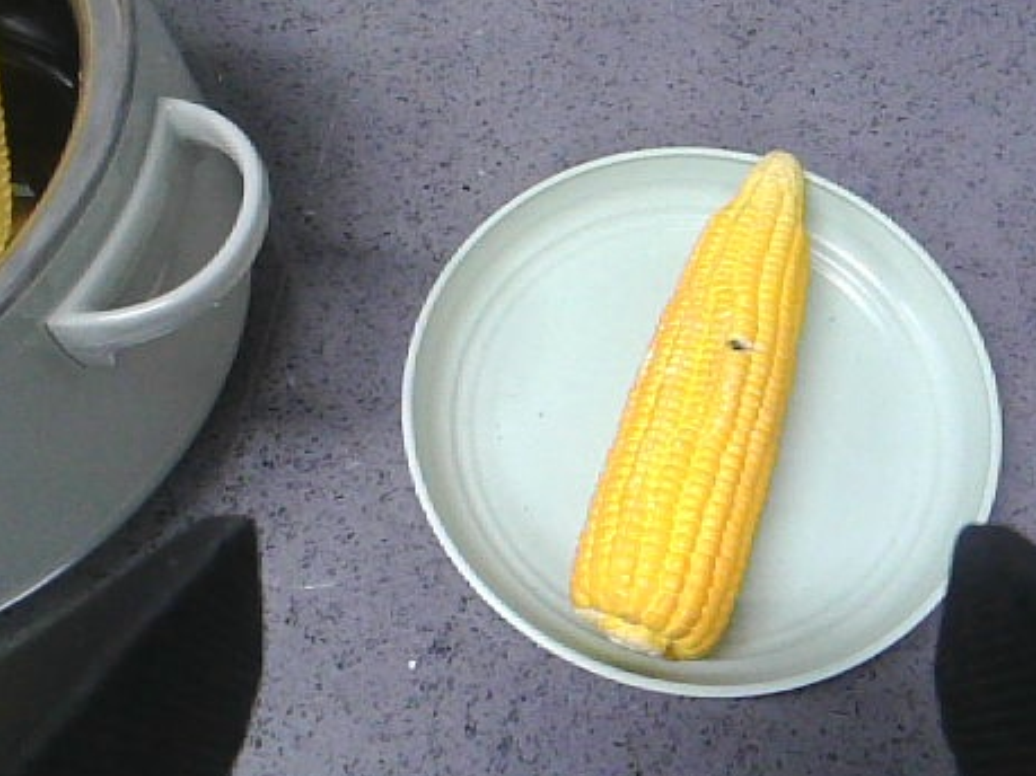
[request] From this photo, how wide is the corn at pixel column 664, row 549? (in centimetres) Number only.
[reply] 4.7
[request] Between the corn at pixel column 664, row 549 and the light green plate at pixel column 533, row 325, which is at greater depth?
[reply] light green plate
